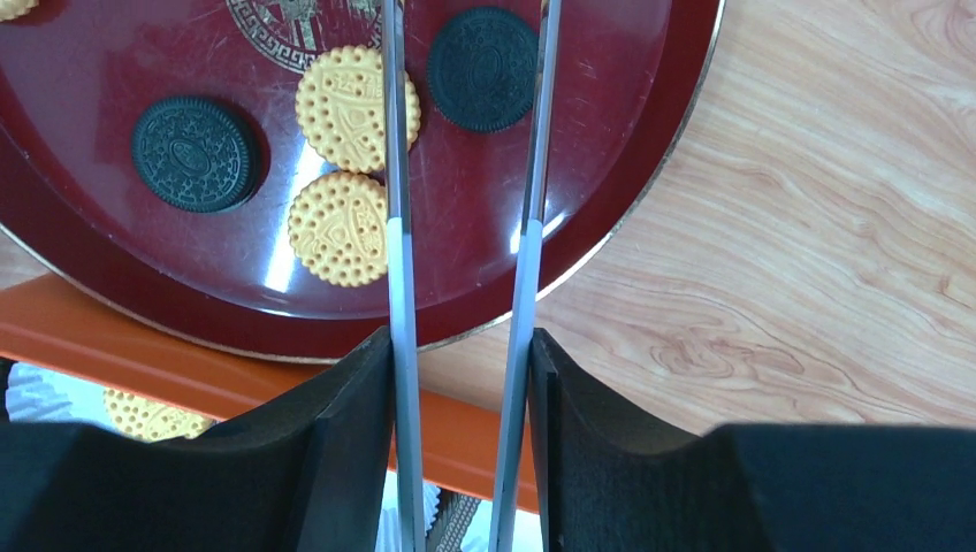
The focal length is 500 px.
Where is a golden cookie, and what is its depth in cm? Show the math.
Location: (340, 86)
Opposite edges: (338, 49), (341, 168)
Apparent span = √((341 − 338)² + (168 − 49)²) = 119 px
True span ≈ 4.4 cm
Distance from the camera = focal length × true span / apparent span = 500 × 4.4 / 119 = 18.5 cm
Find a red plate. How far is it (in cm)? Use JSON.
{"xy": [201, 273], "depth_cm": 22.0}
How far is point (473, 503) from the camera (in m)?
0.215
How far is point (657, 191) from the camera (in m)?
0.222
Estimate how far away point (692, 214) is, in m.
0.226
